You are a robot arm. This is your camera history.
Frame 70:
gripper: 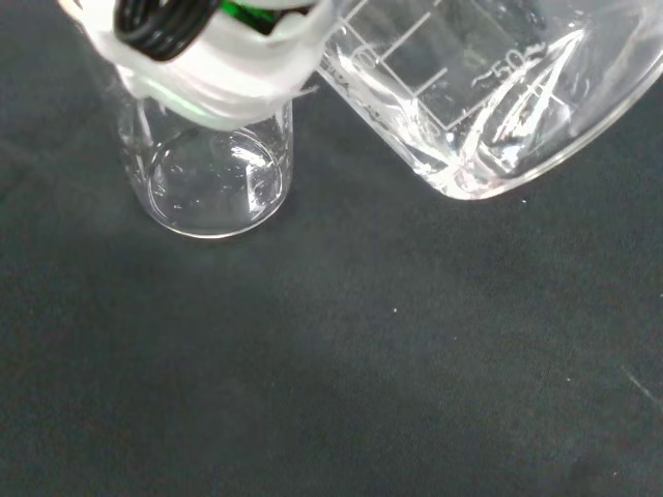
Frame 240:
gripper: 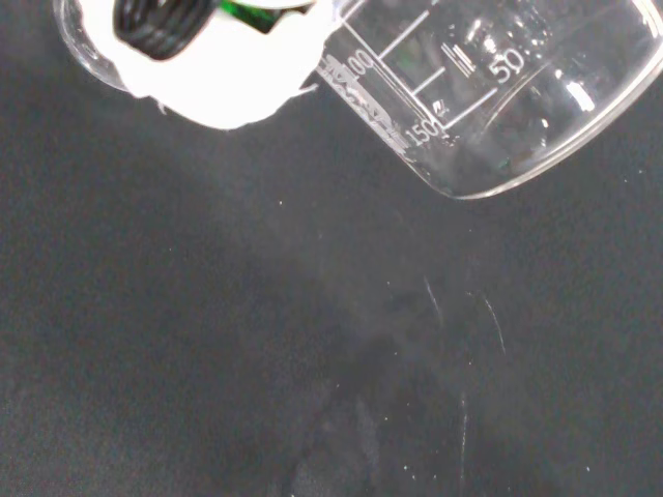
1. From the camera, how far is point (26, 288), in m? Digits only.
0.230
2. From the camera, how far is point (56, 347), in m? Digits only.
0.233
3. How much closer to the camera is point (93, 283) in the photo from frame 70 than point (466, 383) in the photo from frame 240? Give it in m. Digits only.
0.081
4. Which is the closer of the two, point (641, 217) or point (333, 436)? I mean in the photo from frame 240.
point (333, 436)
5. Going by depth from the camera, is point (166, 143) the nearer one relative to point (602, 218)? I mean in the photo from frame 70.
yes
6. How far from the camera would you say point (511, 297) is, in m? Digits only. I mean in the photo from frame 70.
0.240
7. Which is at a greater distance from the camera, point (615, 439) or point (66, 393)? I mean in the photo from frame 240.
point (615, 439)
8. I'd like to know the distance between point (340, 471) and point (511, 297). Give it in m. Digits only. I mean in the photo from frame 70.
0.092
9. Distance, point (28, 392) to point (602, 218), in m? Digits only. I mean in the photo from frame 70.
0.225
